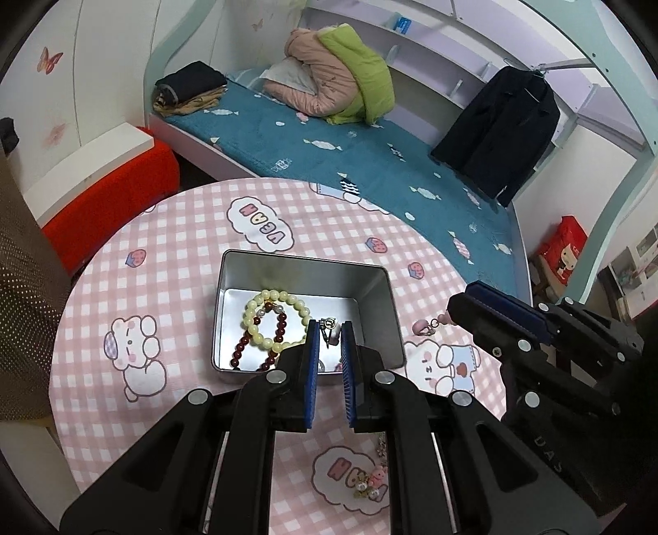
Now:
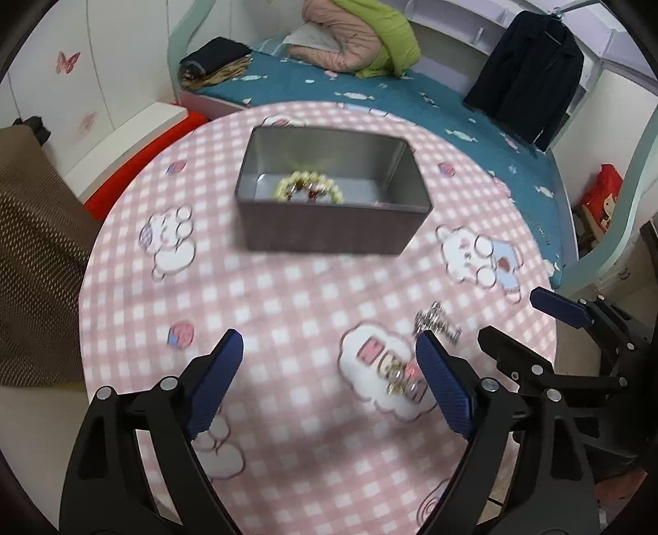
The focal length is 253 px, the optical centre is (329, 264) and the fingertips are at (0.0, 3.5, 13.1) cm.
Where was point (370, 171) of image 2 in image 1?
[342, 290]
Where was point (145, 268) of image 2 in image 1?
[116, 384]
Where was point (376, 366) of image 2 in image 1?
[344, 479]
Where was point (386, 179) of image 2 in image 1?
[358, 297]
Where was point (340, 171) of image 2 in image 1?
[311, 289]
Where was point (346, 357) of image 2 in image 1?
[318, 476]
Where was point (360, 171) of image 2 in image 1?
[332, 290]
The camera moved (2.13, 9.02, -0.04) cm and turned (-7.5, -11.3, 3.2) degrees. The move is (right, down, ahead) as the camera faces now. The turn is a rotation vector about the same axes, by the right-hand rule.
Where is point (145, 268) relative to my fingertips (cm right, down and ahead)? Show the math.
Same point in image 1: (116, 384)
Lens distortion: too large to triangulate
Estimated depth ≈ 19.0 cm
Right of the camera ≈ -17.1 cm
Down from the camera ≈ 0.4 cm
From the fingertips = (right, down, depth) - fingertips = (-17.1, 0.4, 19.0) - (0.0, 3.5, 13.1) = (-17.1, -3.1, 5.9) cm
Would the fingertips close on that exact spot? no
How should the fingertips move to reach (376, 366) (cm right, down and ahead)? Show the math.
Same point in image 1: (344, 479)
Lens distortion: too large to triangulate
Estimated depth ≈ 18.3 cm
Right of the camera ≈ 3.7 cm
Down from the camera ≈ 7.9 cm
From the fingertips = (right, down, depth) - fingertips = (3.7, 7.9, 18.3) - (0.0, 3.5, 13.1) = (3.7, 4.4, 5.2) cm
Would the fingertips close on that exact spot? no
